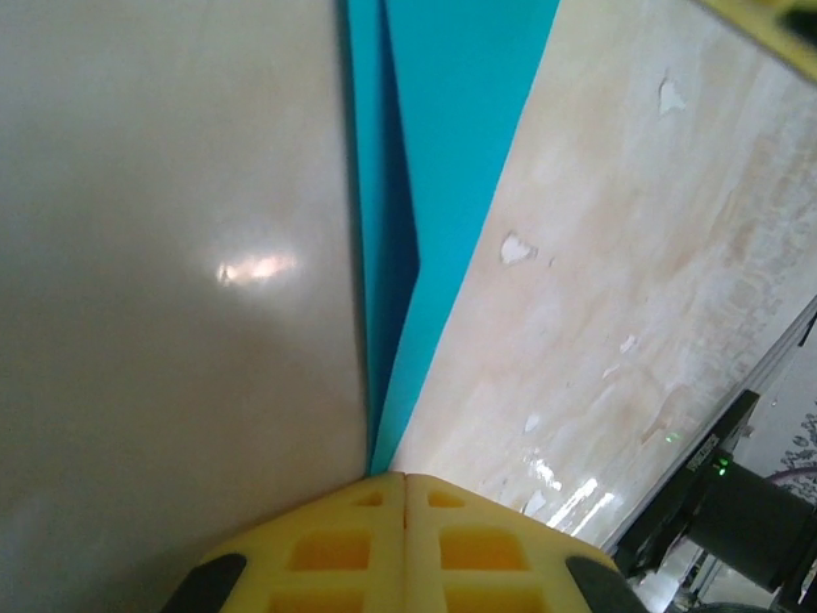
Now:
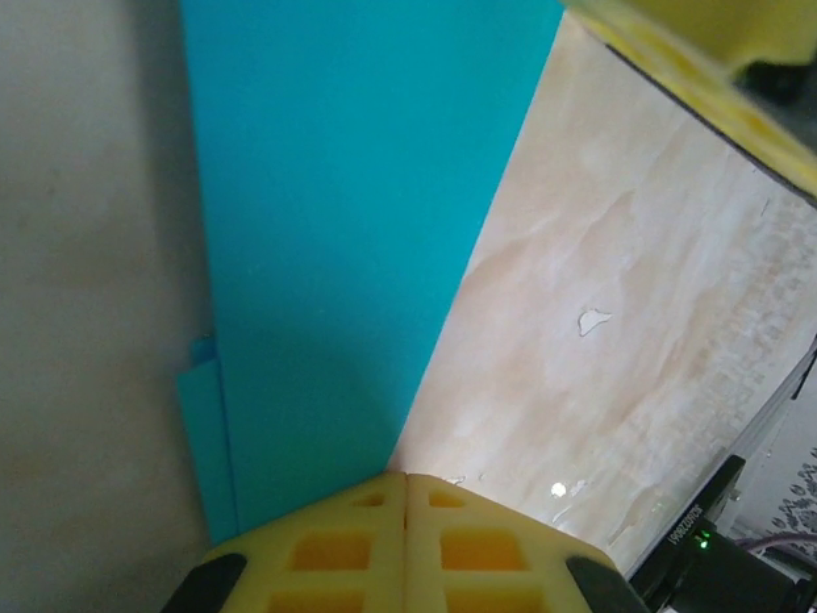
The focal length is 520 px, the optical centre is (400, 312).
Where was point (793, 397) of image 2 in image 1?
[800, 344]
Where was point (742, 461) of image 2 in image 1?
[756, 396]
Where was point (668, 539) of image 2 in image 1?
[687, 466]
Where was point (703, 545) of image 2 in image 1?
[721, 472]
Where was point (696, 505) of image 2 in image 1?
[713, 435]
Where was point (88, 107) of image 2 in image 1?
out of view
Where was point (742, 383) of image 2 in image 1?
[765, 298]
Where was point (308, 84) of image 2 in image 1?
out of view
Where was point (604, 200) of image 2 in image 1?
out of view
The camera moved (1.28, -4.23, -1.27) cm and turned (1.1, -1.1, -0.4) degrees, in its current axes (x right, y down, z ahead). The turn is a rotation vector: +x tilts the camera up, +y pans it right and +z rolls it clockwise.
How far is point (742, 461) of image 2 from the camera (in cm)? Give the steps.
In image 1: (756, 396)
Lens distortion: small
Without the rotation = (756, 396) rotated by (-1.1, 1.1, 0.4) degrees = (771, 410)
Disparity in y = 410 − 461 = -51 px
Pixels from centre = 410 − 312 = 98 px
Depth = (focal length × move down − pixels from centre × move ahead) ÷ disparity = (520 × (-4.23) − 98 × (-1.27)) ÷ (-51) = (-2199.6 − (-124.46)) ÷ (-51) = -2075.14 ÷ (-51) = 40.7 cm
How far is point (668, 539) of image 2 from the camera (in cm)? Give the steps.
In image 1: (687, 466)
Lens distortion: small
Without the rotation = (687, 466) rotated by (-1.1, 1.1, 0.4) degrees = (701, 481)
Disparity in y = 481 − 539 = -58 px
Pixels from centre = 481 − 312 = 169 px
Depth = (focal length × move down − pixels from centre × move ahead) ÷ disparity = (520 × (-4.23) − 169 × (-1.27)) ÷ (-58) = (-2199.6 − (-214.63)) ÷ (-58) = -1984.97 ÷ (-58) = 34.2 cm
